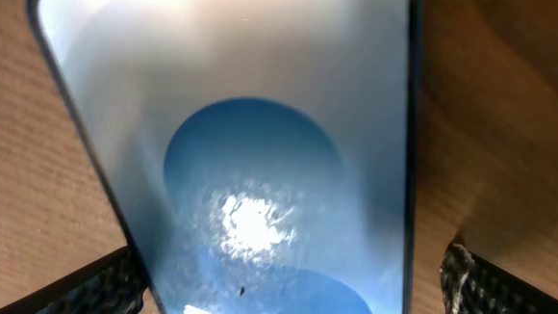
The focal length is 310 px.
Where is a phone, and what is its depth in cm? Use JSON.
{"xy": [238, 83], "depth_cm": 7.2}
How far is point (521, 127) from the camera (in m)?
0.076
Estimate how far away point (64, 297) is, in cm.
6.7
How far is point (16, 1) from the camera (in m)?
0.068
